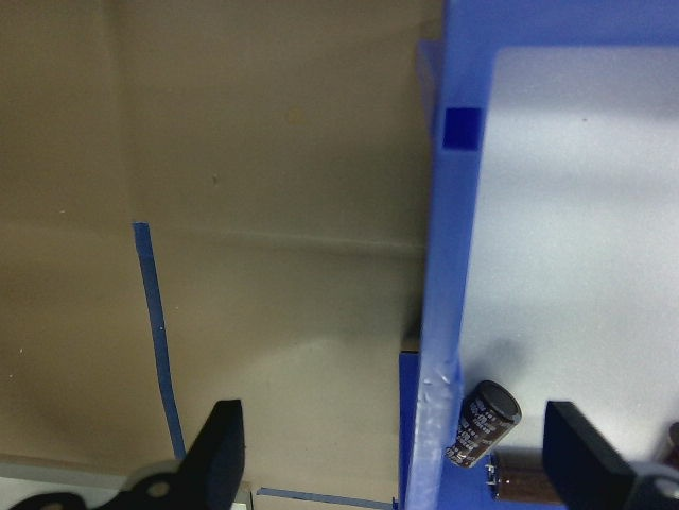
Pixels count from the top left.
Give the depth of the spot at (358, 426) relative to the camera. A rough figure will do. Don't use digits.
=> three hundred fifty-four millimetres
does the spot at (396, 275) sit closer to the lens than the spot at (345, 491) does
True or false?
=> true
For this image, determine the depth of the spot at (430, 494). A rough figure will do. Don't use digits.
=> two hundred three millimetres
I'm checking: the spot at (104, 82) further than 200 millimetres from the camera? True or false?
=> true
Between the spot at (345, 491) and the spot at (358, 426), what's the distance? A rough figure will do. Don't use digits.
=> seventy-two millimetres
